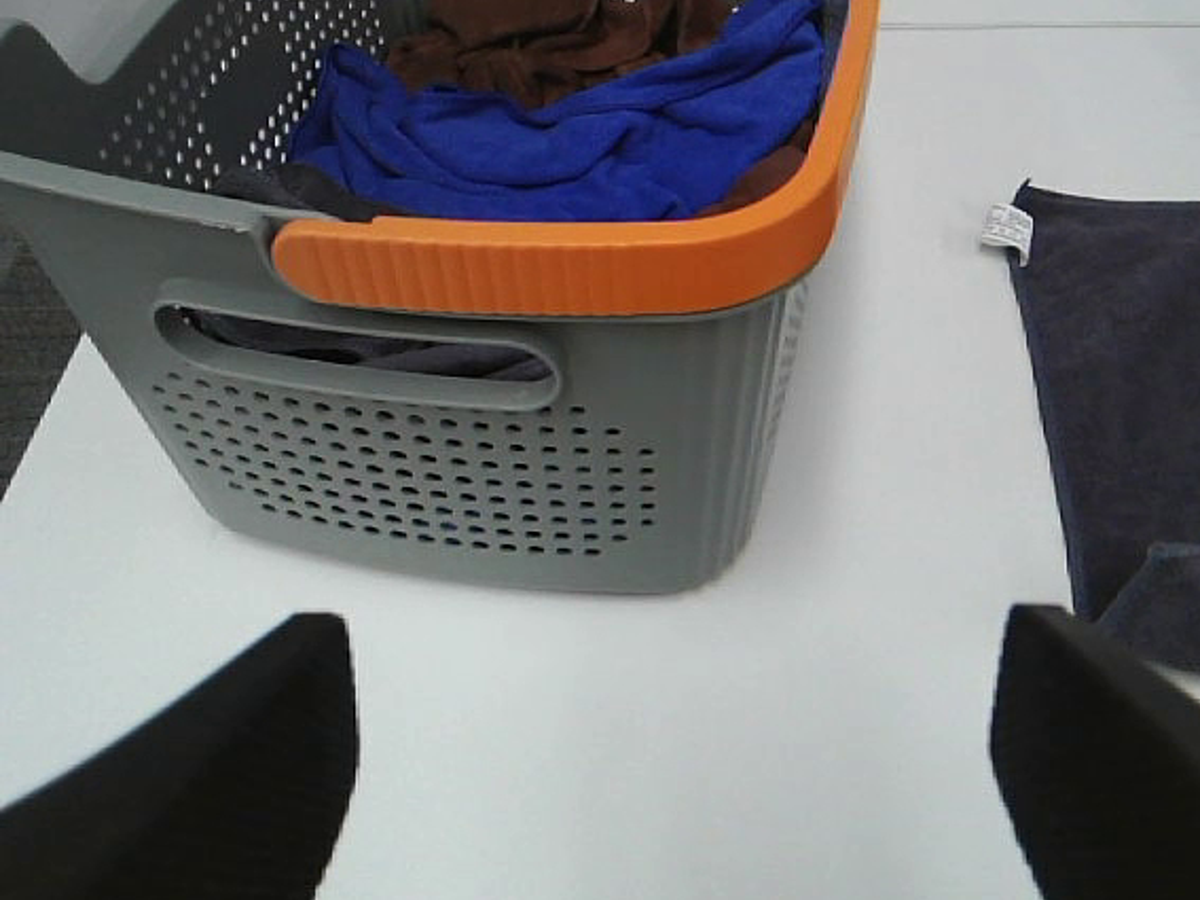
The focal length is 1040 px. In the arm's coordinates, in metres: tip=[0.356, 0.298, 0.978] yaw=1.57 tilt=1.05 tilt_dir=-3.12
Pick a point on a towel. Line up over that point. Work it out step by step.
Towel: at (1196, 445)
Going straight down, the gripper lands: below the image
Offset right in the image ≈ 0.227 m
Offset up in the image ≈ 0.226 m
Image right, in the arm's axes = (cos(yaw), sin(yaw)) = (cos(1.57), sin(1.57)) = (0.001, 1.000)
Image up, in the arm's axes = (-sin(yaw), cos(yaw)) = (-1.000, 0.001)
Move = offset right * image right + offset up * image up = 0.227 * (0.001, 1.000) + 0.226 * (-1.000, 0.001) = (-0.226, 0.227) m
Goal = tip + move = (0.356, 0.298) + (-0.226, 0.227) = (0.130, 0.525) m
Distance to move = sqrt((-0.226)^2 + 0.227^2) = 0.320 m
Lined up already (within 0.02 m)? 0.320 >= 0.02, so no
